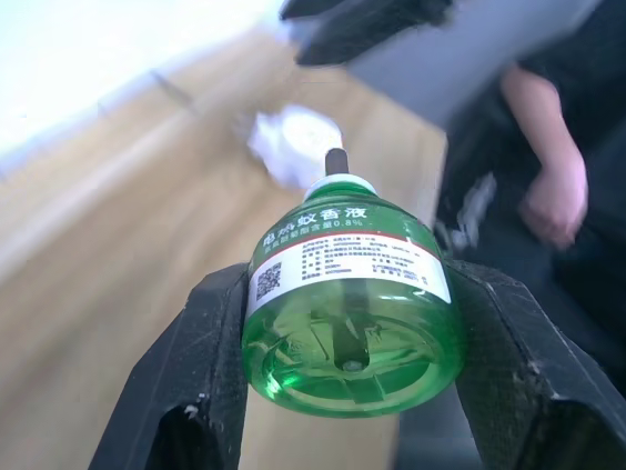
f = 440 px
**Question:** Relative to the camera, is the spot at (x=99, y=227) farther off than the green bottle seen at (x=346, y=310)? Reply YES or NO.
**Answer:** YES

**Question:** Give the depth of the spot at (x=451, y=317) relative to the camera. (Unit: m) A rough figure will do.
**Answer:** Around 0.08m

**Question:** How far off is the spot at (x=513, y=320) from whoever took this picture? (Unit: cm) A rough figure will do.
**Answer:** Around 7cm

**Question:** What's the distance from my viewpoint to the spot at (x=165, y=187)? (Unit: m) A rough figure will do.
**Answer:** Around 0.30m

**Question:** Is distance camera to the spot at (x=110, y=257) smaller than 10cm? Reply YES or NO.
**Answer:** NO

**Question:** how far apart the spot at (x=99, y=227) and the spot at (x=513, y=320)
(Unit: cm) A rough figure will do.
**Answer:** Around 25cm

